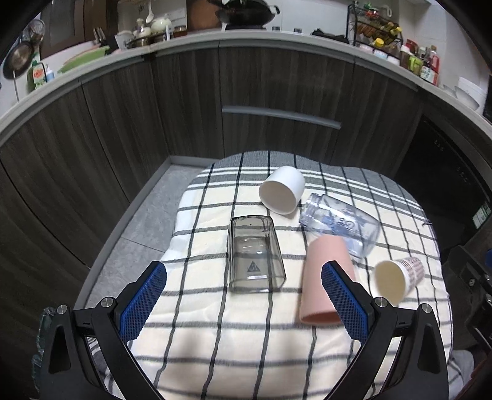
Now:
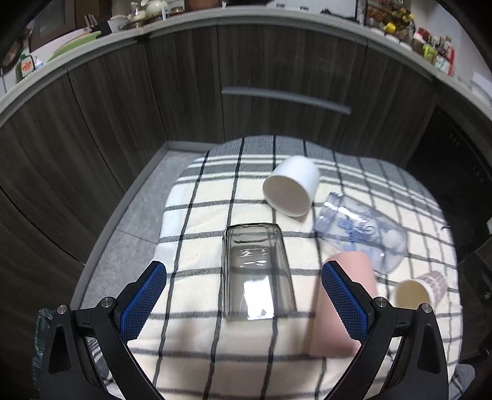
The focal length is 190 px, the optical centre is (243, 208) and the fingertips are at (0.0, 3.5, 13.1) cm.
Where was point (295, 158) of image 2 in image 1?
[284, 168]
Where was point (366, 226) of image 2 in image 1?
[346, 221]
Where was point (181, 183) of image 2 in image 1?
[192, 189]
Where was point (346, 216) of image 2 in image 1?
[329, 213]
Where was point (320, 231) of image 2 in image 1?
[305, 224]
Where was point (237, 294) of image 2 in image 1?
[239, 273]
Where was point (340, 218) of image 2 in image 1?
[324, 216]
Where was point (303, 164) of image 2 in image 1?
[291, 172]
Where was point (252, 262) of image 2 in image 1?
[251, 248]
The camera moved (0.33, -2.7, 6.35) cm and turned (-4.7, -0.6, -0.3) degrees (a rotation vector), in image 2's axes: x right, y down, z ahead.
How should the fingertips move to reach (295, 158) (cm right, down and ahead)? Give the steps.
Same point in image 1: (284, 168)
Lens distortion: small
Without the rotation = (284, 168) rotated by (4.7, 0.6, 0.3) degrees = (287, 152)
Disparity in x = 287 - 295 = -8 px, too small to triangulate
Depth: about 24.3 cm
Right of the camera: about 7.0 cm
Down from the camera: about -6.8 cm
From the fingertips = (right, down, depth) - fingertips = (7.0, -6.8, 24.3) - (0.0, 3.5, 13.1) = (7.0, -10.3, 11.2) cm
Between the fingers? no
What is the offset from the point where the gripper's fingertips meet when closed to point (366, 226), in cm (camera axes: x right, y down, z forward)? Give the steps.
Same point in image 1: (346, 221)
Lens distortion: too large to triangulate
Depth: about 18.8 cm
Right of the camera: about 14.4 cm
Down from the camera: about 2.1 cm
From the fingertips = (right, down, depth) - fingertips = (14.4, 2.1, 18.8) - (0.0, 3.5, 13.1) = (14.4, -1.4, 5.7) cm
Between the fingers? no
